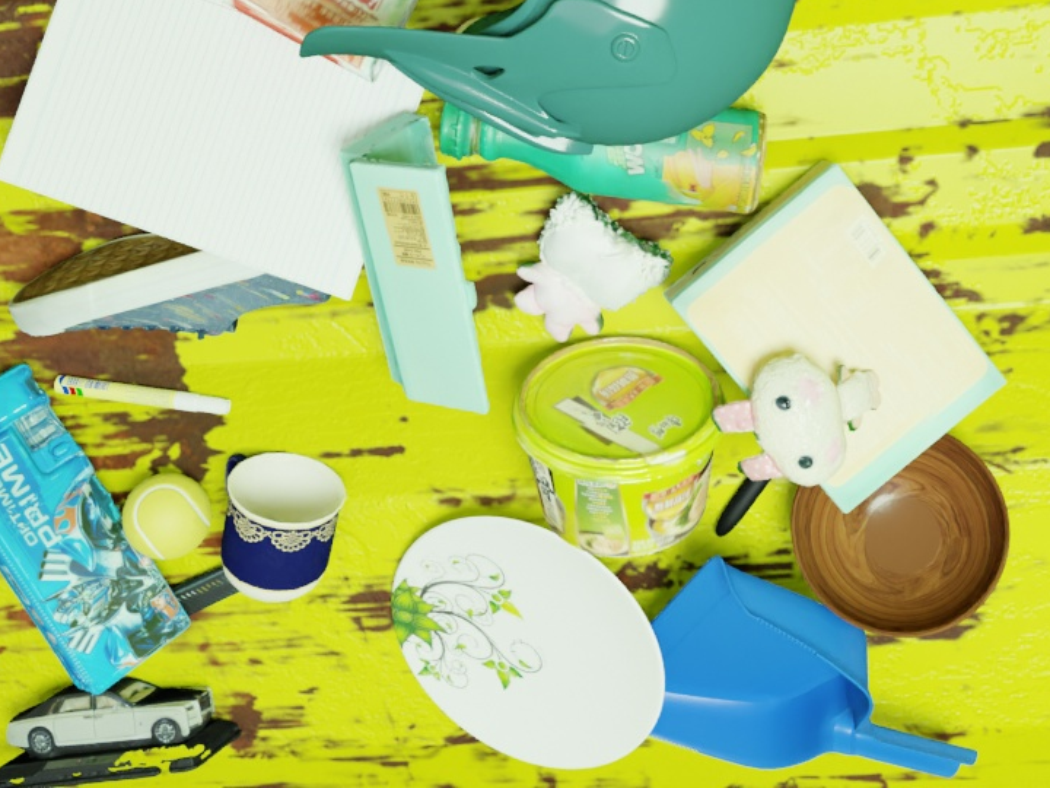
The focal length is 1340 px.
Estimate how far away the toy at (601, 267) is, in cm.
92.4
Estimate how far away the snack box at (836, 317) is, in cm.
89.6
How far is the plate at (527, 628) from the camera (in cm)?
103.5
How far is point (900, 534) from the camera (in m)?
0.913
